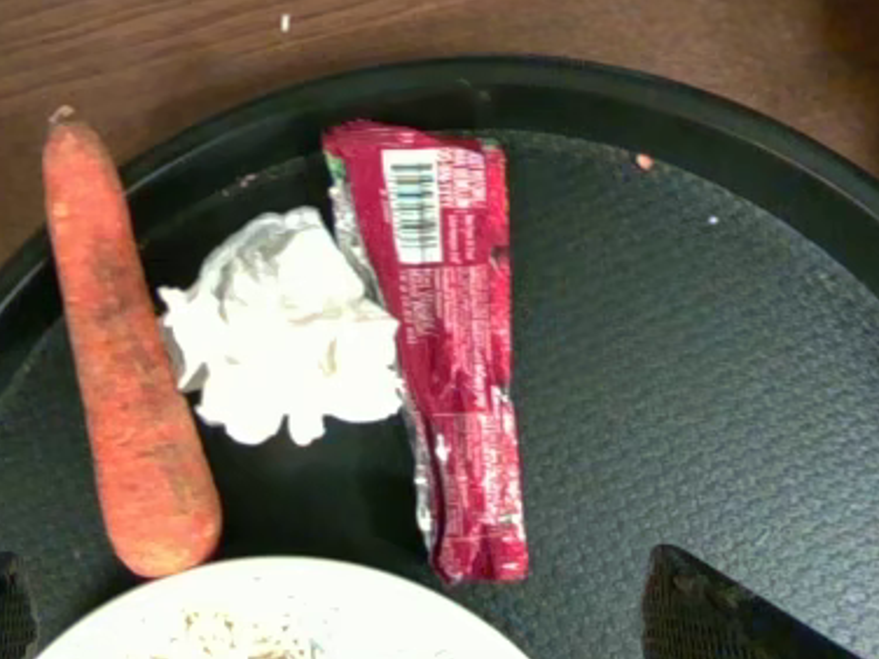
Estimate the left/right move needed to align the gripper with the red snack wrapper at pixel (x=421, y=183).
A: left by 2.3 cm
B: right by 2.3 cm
B
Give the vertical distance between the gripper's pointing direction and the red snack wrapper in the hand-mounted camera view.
up by 1.2 cm
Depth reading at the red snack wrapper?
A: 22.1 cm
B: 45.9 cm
A
